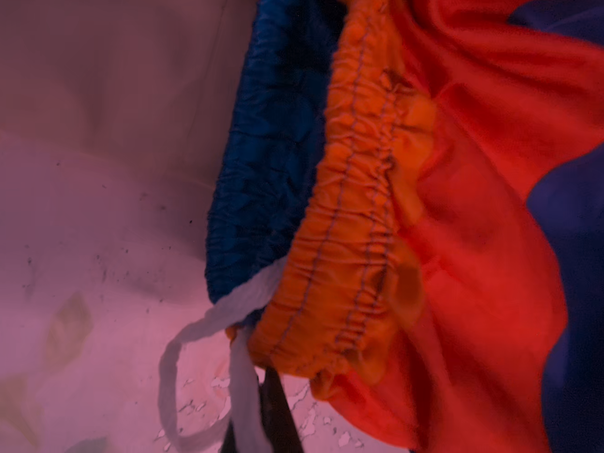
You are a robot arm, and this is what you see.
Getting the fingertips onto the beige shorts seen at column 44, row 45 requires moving 78 millimetres to the left, 85 millimetres up and 67 millimetres forward.
